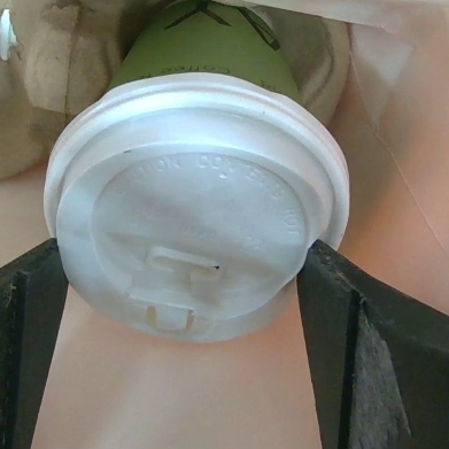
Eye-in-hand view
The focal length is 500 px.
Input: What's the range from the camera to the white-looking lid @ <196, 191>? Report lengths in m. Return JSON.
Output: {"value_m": 0.12}
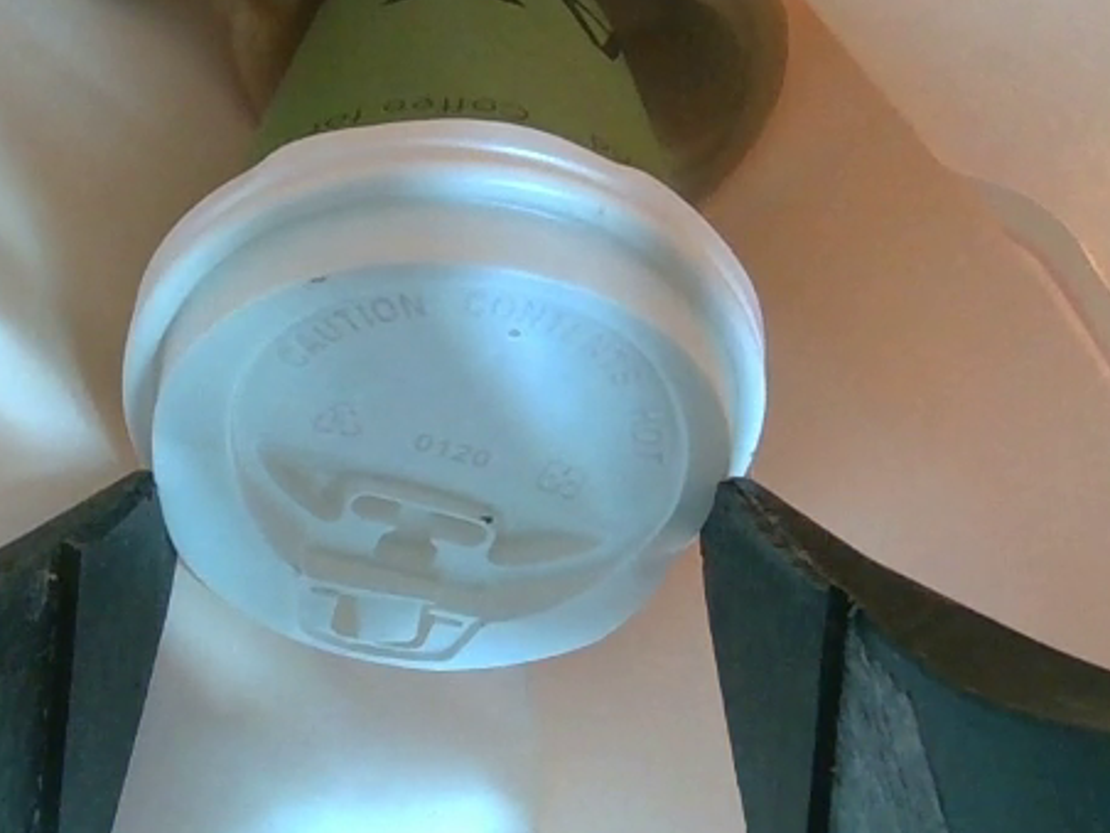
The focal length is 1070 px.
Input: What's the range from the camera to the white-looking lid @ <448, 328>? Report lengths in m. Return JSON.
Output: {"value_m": 0.12}
